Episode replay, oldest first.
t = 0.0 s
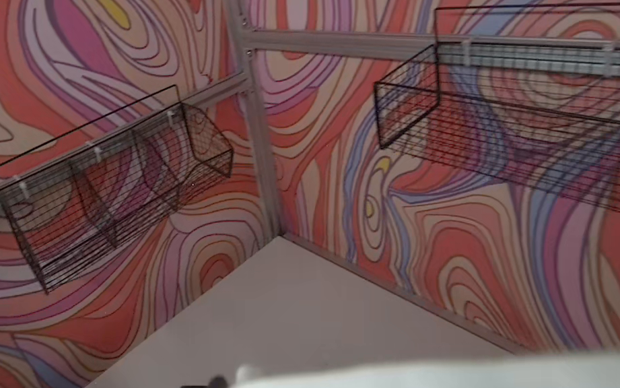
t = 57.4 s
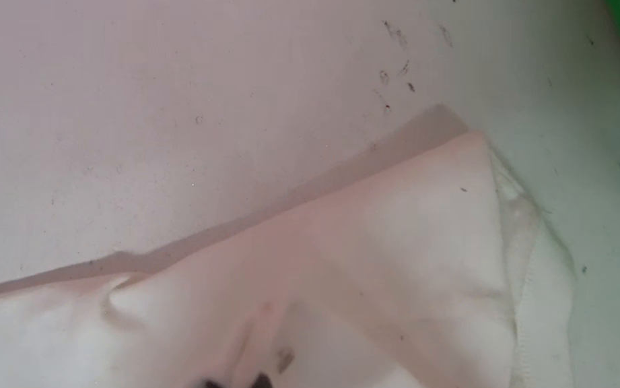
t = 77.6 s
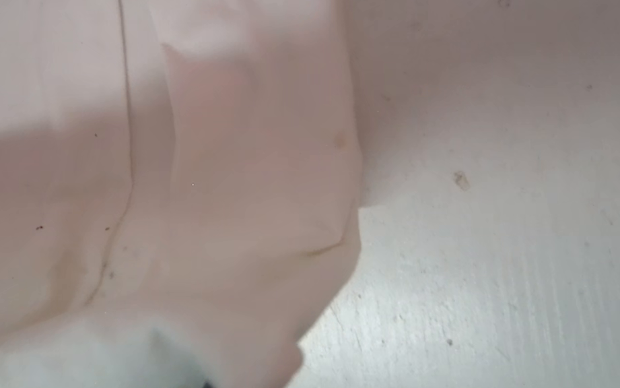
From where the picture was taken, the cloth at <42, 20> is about 21.5 centimeters away.
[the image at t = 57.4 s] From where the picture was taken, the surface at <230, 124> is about 23.7 centimeters away.
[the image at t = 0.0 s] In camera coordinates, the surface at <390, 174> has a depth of 86.8 centimeters.
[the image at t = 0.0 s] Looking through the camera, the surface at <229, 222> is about 105.4 centimeters away.
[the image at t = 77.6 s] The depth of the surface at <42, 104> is 22.2 centimeters.
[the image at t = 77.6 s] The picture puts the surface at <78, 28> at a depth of 21.3 centimeters.
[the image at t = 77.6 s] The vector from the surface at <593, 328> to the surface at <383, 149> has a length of 10.6 centimeters.
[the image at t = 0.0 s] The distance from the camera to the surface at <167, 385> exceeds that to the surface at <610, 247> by 11.8 centimeters.
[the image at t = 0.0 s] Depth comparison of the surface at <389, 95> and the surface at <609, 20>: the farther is the surface at <389, 95>.
